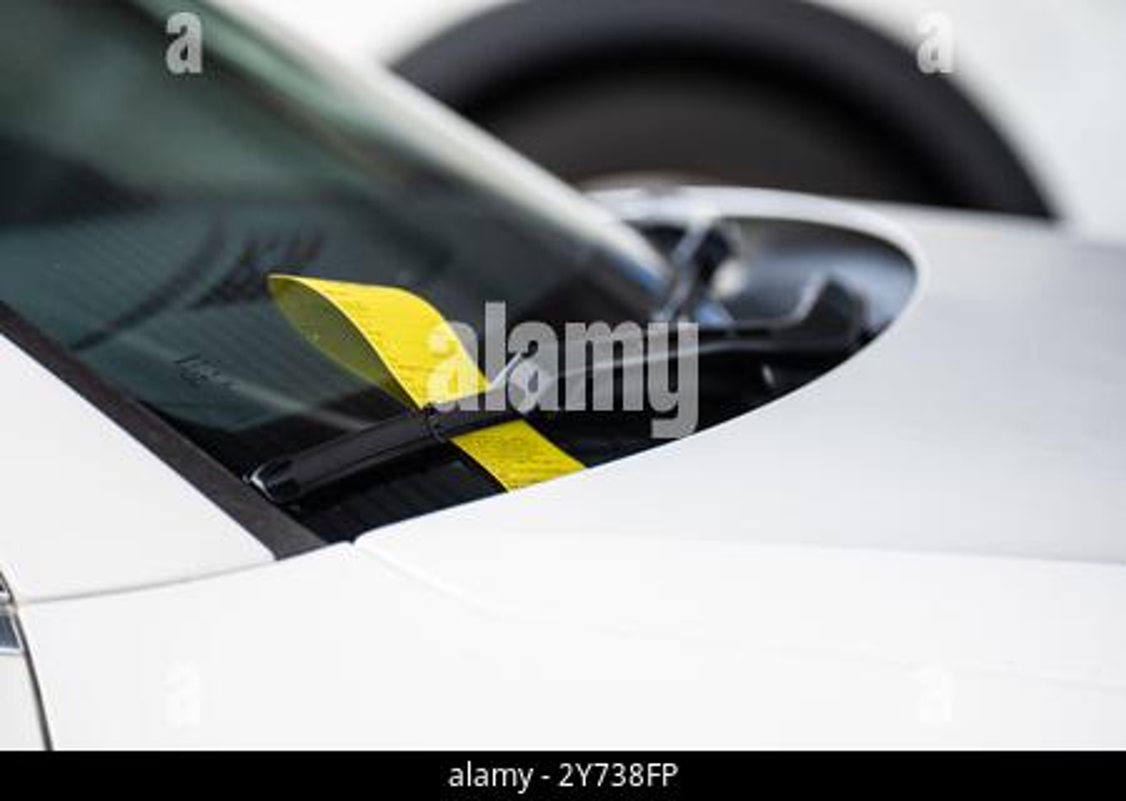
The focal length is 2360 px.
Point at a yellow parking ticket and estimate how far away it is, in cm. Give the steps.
Pixel: (414, 366)
Edges: (271, 276), (566, 474)
Size in pixels = √((566 - 271)² + (474 - 276)²) = 355 px
Actual size ≈ 19.6 cm
Distance = focal length × actual size / size in pixels = 2360 × 19.6 / 355 = 130.3 cm
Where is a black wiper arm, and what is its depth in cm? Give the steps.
Pixel: (494, 406)
Edges: (248, 481), (859, 306)
Size in pixels = √((859 - 248)² + (481 - 306)²) = 636 px
Actual size ≈ 34.5 cm
Distance = focal length × actual size / size in pixels = 2360 × 34.5 / 636 = 128.0 cm
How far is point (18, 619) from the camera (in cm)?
114.7
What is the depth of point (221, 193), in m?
1.456
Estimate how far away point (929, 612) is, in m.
1.155
